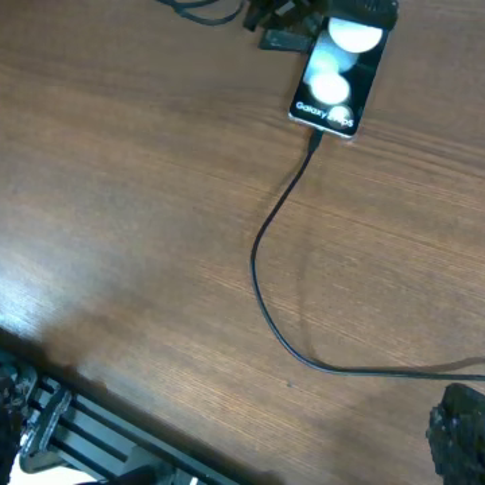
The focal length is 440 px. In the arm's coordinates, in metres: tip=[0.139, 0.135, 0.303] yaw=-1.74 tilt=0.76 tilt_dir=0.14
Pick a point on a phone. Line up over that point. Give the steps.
Phone: pixel (338, 74)
Spot straight below the gripper: (331, 378)
Offset right in the picture ≈ 0.025 m
Offset up in the picture ≈ 0.307 m
Picture right, in the arm's axes = (cos(yaw), sin(yaw)) = (cos(-1.74), sin(-1.74)) = (-0.168, -0.986)
Picture up, in the arm's axes = (-sin(yaw), cos(yaw)) = (0.986, -0.168)
Move = offset right × picture right + offset up × picture up = 0.025 × (-0.168, -0.986) + 0.307 × (0.986, -0.168) = (0.299, -0.076) m
Goal = tip + move = (0.139, 0.135) + (0.299, -0.076) = (0.438, 0.059) m
Length of the move = √(0.299² + (-0.076)²) = 0.309 m
Lined up before the move (within 0.02 m)? 0.309 ≥ 0.02, so no
